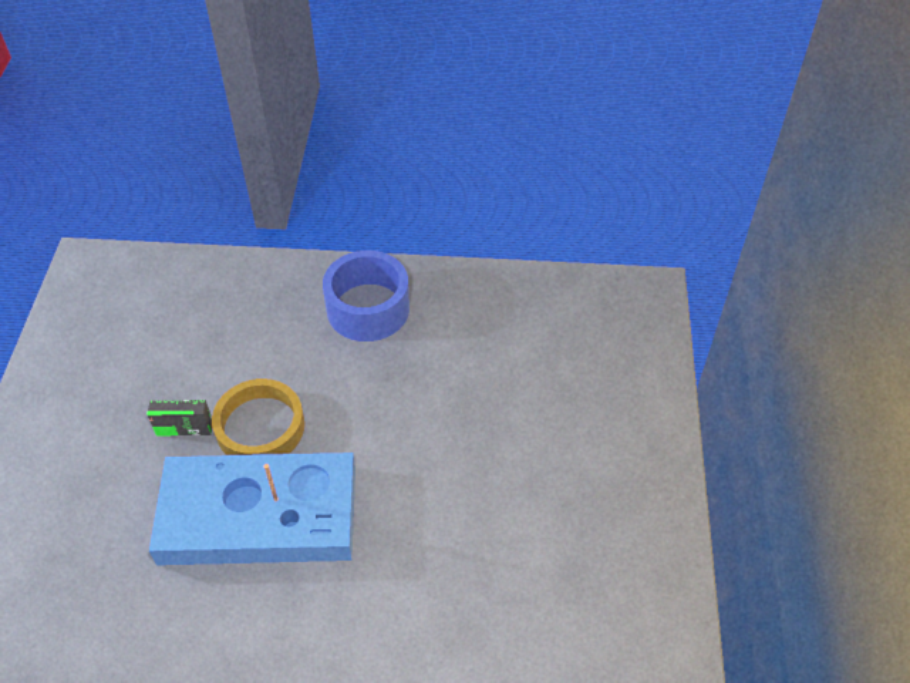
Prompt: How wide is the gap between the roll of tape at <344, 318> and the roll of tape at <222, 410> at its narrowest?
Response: 10 centimeters

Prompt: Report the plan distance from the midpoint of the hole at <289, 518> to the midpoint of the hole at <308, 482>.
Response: 4 centimeters

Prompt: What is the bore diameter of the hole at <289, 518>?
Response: 2 centimeters

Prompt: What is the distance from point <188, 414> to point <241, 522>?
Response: 14 centimeters

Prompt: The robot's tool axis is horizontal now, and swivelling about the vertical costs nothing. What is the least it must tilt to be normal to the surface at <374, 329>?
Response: 0°

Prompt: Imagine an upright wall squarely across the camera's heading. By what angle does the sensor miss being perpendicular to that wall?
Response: 38°

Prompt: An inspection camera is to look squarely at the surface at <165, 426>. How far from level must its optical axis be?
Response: 0°

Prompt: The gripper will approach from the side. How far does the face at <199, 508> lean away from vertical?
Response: 90°

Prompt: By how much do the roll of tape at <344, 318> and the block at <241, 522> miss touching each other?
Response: 16 centimeters

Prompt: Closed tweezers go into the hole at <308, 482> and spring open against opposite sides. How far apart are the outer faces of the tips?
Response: 4 centimeters

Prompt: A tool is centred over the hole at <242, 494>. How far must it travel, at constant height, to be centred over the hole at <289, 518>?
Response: 6 centimeters

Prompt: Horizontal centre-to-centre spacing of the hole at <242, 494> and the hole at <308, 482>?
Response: 7 centimeters

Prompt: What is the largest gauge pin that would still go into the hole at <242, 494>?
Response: 4 centimeters

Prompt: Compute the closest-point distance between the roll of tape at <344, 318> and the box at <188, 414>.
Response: 17 centimeters

